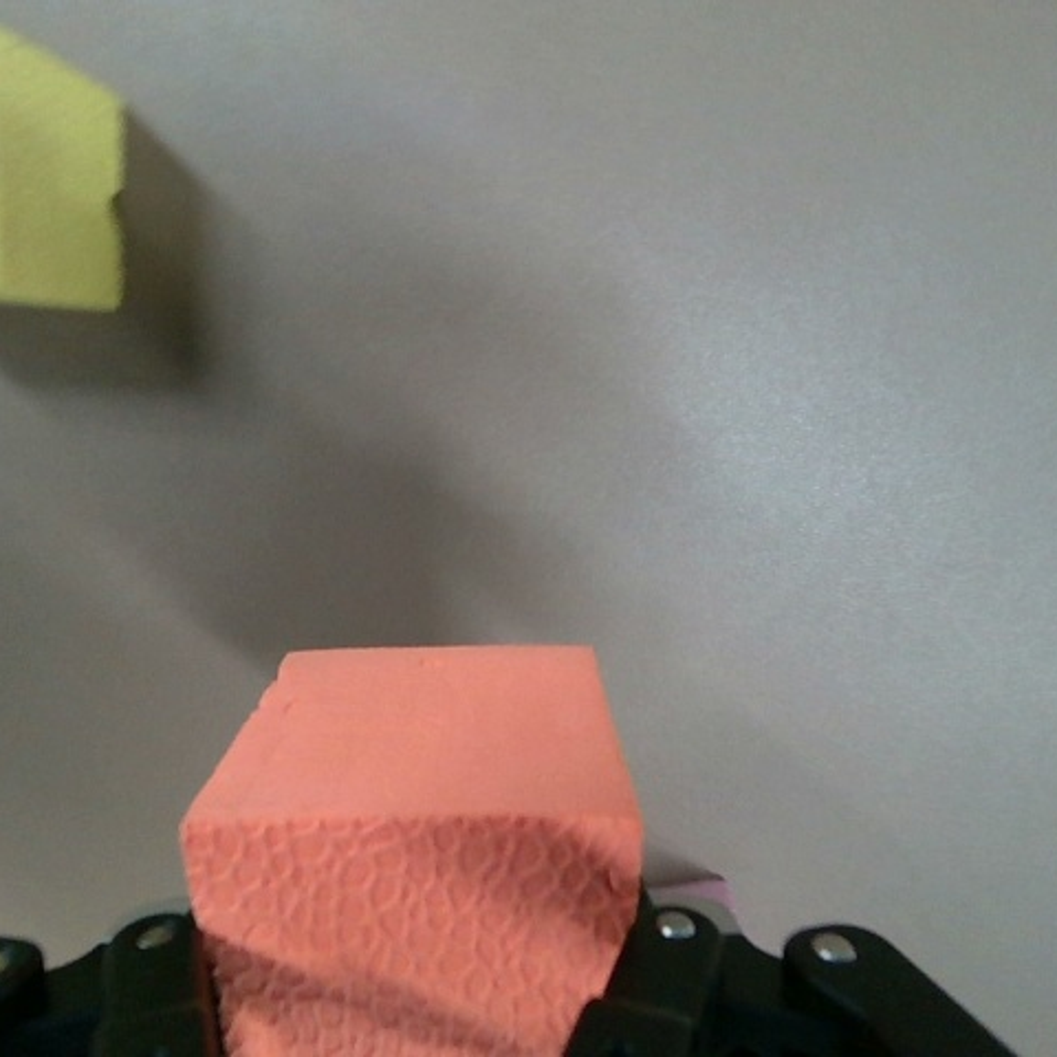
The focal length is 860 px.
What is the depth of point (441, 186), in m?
0.234
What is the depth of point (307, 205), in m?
0.238
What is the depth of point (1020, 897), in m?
0.263
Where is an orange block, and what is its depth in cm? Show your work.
Position in the image: (412, 835)
Edge pixels: (183, 852), (641, 852)
Apparent span = 641 - 183 = 458 px
Real span ≈ 6.2 cm
Distance = focal length × real span / apparent span = 860 × 6.2 / 458 = 11.6 cm
